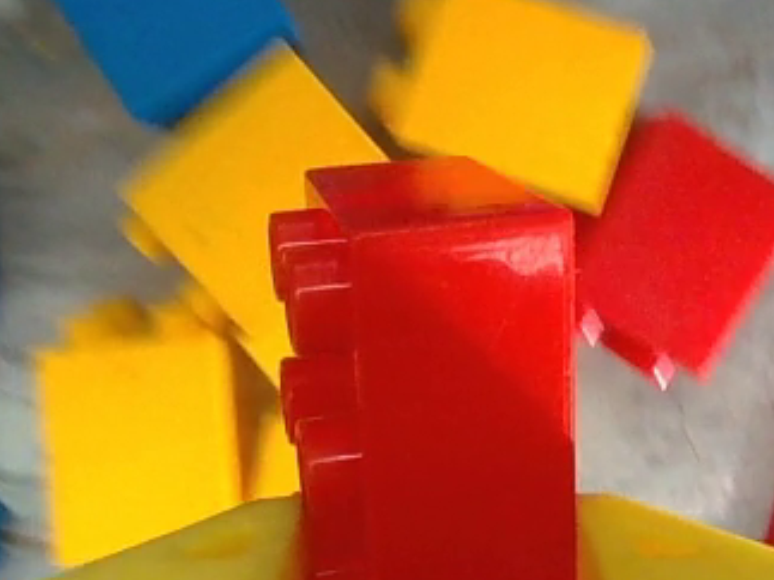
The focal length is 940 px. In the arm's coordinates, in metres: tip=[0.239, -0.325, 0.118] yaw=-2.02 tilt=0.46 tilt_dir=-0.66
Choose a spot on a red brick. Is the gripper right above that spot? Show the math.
Red brick: at (446, 339)
Spot straight below the gripper: (434, 549)
Error right in the image ≈ 0.000 m
Error up in the image ≈ 0.023 m
Image right, in the arm's axes = (cos(yaw), sin(yaw)) = (cos(-2.02), sin(-2.02)) = (-0.434, -0.901)
Image up, in the arm's axes = (-sin(yaw), cos(yaw)) = (0.901, -0.434)
Move = error right × image right + error up × image up = 0.000 × (-0.434, -0.901) + 0.023 × (0.901, -0.434) = (0.021, -0.010) m
New position = tip + move = (0.239, -0.325) + (0.021, -0.010) = (0.260, -0.335) m
Distance to move = √(0.021² + (-0.010)²) = 0.023 m
Lined up (within 0.02 m)? 0.023 ≥ 0.02, so no
